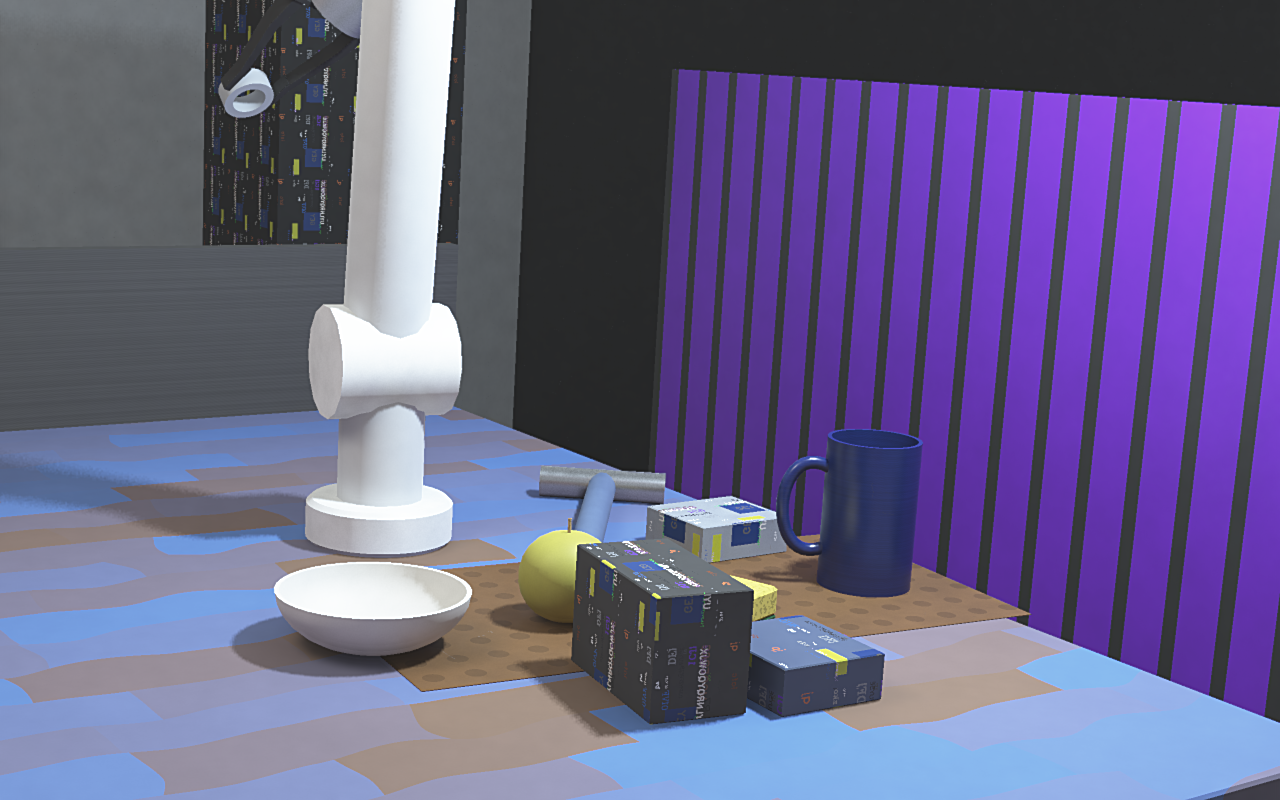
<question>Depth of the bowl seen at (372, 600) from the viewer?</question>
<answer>4.0 feet</answer>
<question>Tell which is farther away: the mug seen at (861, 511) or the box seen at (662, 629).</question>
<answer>the mug</answer>
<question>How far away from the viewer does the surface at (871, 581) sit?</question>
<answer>4.4 feet</answer>
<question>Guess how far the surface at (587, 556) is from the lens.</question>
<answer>3.7 feet</answer>
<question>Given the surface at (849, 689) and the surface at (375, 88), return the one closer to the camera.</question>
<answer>the surface at (849, 689)</answer>
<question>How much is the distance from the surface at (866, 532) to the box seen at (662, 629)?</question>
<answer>1.1 feet</answer>
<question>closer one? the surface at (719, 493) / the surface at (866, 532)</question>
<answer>the surface at (866, 532)</answer>
